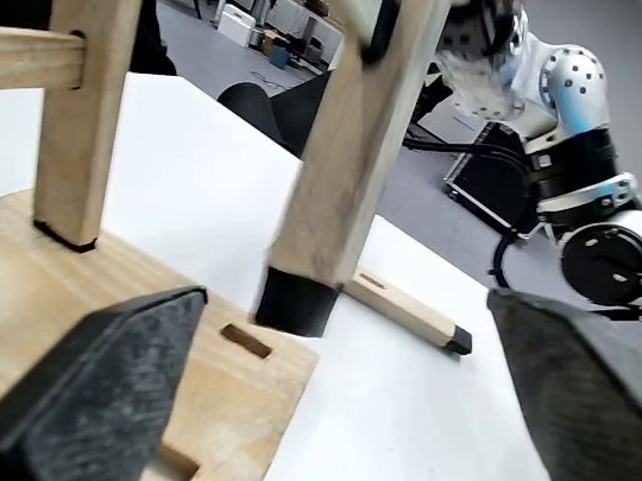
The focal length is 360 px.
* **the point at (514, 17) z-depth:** 222 millimeters
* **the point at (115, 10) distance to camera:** 190 millimeters
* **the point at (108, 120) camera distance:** 219 millimeters
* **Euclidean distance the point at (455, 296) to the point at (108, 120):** 441 millimeters
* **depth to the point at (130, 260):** 256 millimeters
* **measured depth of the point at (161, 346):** 76 millimeters
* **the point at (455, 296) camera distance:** 493 millimeters
